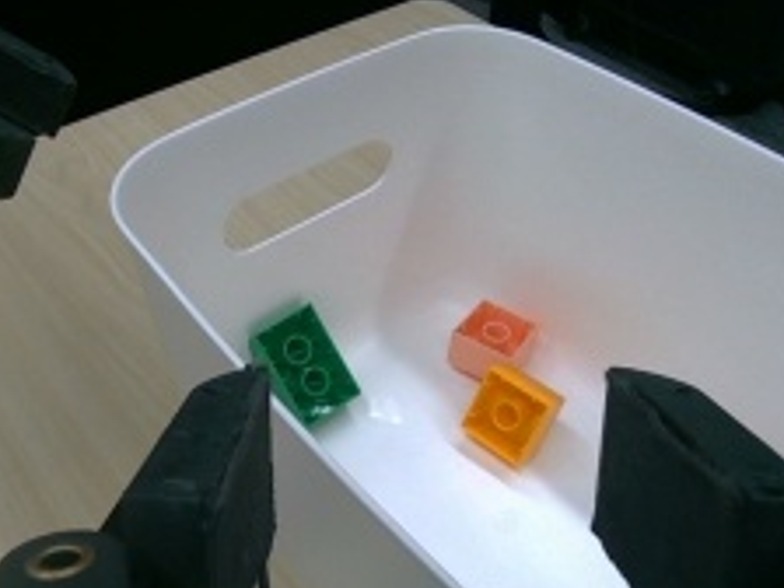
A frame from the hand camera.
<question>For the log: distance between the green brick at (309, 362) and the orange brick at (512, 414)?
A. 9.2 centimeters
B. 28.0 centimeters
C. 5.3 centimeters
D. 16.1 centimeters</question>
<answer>A</answer>
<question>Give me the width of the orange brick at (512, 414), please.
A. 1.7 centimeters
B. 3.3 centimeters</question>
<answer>B</answer>
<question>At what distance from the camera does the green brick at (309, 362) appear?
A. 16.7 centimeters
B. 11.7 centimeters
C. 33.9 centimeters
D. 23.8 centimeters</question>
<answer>C</answer>
